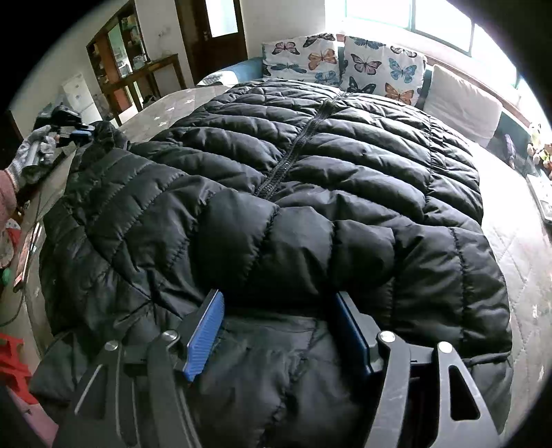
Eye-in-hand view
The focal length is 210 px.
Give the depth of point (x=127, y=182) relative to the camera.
5.5 in
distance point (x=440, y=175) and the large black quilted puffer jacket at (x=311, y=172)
5.4 in
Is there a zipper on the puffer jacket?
Yes, there is.
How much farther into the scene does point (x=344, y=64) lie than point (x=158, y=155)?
35.1 in
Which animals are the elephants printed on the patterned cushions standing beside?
The patterned cushions are printed with butterflies, not elephants.
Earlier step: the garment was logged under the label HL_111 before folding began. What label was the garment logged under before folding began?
The garment was logged under the label HL_111.
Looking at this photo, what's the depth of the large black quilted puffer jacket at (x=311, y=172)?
7.0 in
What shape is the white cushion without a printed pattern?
Roughly square
